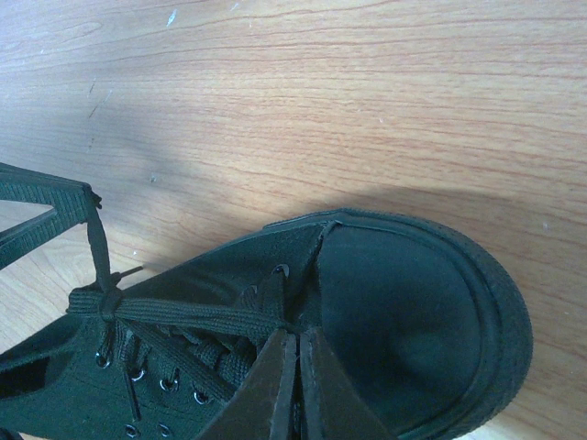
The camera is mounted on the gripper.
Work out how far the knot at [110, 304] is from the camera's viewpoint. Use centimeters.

14.4 centimeters

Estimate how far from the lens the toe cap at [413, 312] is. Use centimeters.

10.3 centimeters

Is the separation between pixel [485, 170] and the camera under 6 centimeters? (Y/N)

N

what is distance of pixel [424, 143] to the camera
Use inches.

5.9 inches

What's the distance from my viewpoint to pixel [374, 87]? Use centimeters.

16.6 centimeters

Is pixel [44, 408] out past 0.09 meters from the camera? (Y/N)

Y

